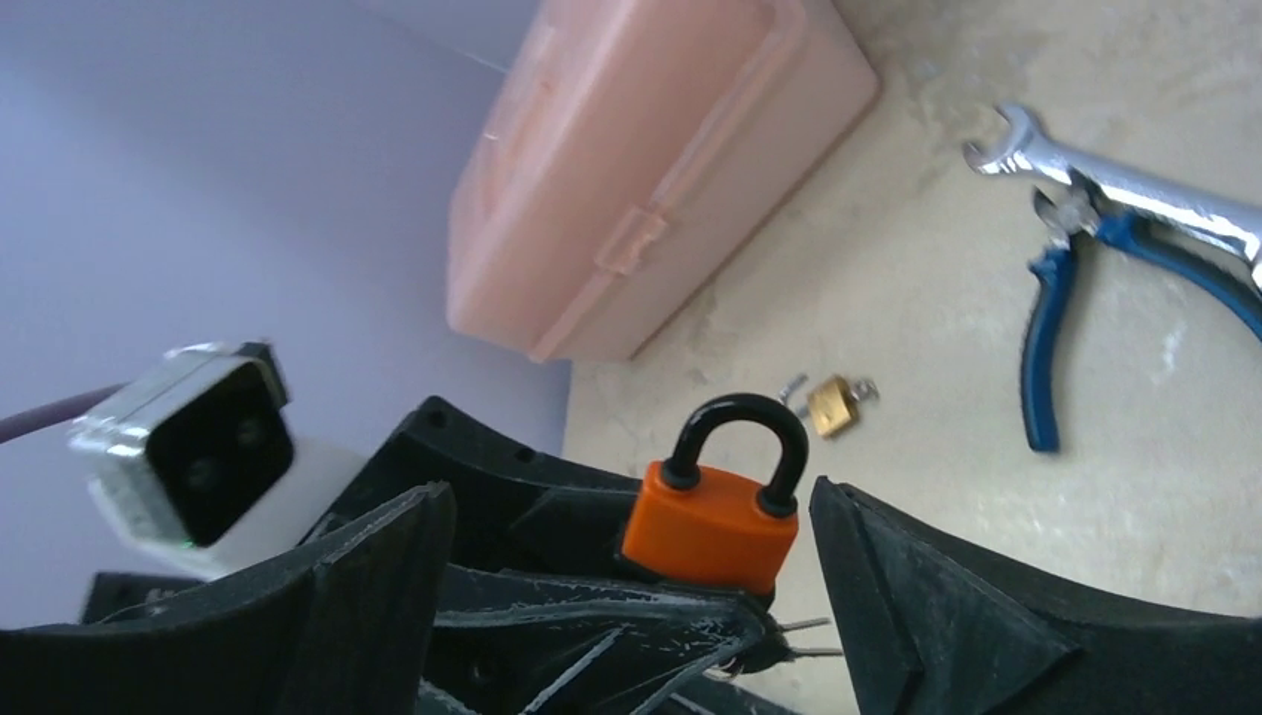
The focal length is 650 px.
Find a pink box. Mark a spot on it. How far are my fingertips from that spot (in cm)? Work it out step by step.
Where the fingertips would meet: at (634, 481), depth ~ 14.8 cm
Pink box: at (676, 105), depth ~ 46.1 cm
Ahead = object depth - fingertip depth = 46.1 - 14.8 = 31.3 cm
Right of the fingertips ~ 2.6 cm
Down from the fingertips ~ -21.3 cm
Distance = sqrt(ahead**2 + right**2 + down**2) = sqrt(31.3**2 + 2.6**2 + (-21.3)**2) = 37.9 cm
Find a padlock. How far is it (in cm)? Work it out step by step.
Location: (712, 528)
Edges: (650, 464), (796, 517)
Apparent size = sqrt((796 - 650)**2 + (517 - 464)**2) = 155 px
Physical size ~ 3.9 cm
Distance = focal length * physical size / apparent size = 650 * 3.9 / 155 = 16.4 cm
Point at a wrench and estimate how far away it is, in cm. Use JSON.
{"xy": [1216, 219], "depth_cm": 29.4}
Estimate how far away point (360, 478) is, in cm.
19.8
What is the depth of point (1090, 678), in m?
0.057
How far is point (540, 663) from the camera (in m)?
0.179
